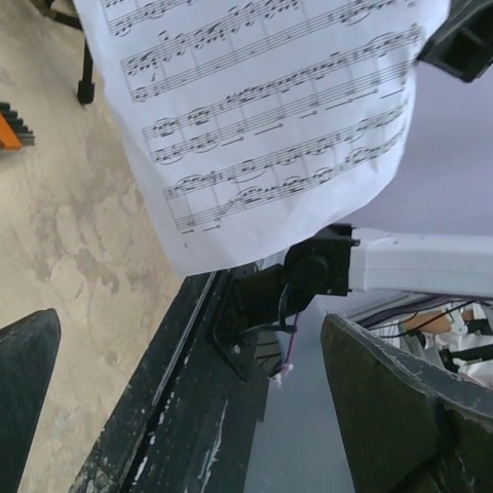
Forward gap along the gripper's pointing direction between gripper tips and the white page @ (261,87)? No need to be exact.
0.17m

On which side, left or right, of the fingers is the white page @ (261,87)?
right

